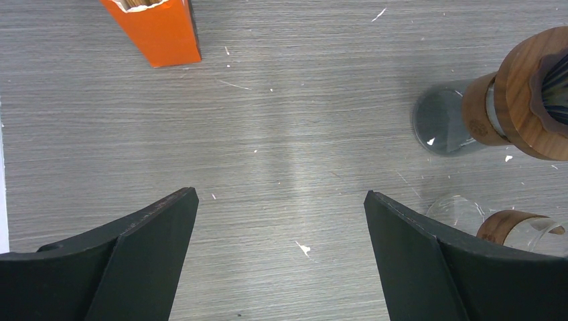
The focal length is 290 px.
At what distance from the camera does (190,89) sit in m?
0.325

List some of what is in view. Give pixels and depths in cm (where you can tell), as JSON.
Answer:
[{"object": "small glass beaker", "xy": [462, 212]}, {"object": "carafe", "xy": [445, 124], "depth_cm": 35.0}, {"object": "orange box", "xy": [157, 30], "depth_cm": 23.6}]

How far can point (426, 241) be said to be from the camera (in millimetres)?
86

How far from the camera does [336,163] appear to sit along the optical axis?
0.340 meters

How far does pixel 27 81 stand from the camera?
309 millimetres

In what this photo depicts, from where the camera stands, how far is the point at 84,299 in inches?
2.61

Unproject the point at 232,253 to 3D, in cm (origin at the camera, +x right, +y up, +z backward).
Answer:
(-5.9, -10.4, -32.9)

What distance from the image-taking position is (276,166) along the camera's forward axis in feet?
1.096

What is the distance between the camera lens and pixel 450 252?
74mm

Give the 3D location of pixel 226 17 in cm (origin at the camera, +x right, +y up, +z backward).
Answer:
(-6.6, 16.5, -32.9)

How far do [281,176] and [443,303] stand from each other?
0.860 feet

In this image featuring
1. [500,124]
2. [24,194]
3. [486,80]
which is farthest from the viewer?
[24,194]

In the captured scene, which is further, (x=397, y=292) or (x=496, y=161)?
(x=496, y=161)

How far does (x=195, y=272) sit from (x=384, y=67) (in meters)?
0.326

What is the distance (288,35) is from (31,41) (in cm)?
27.9

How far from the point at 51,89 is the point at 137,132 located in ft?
0.336

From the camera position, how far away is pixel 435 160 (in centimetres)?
35.2

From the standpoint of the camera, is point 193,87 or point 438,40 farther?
point 438,40
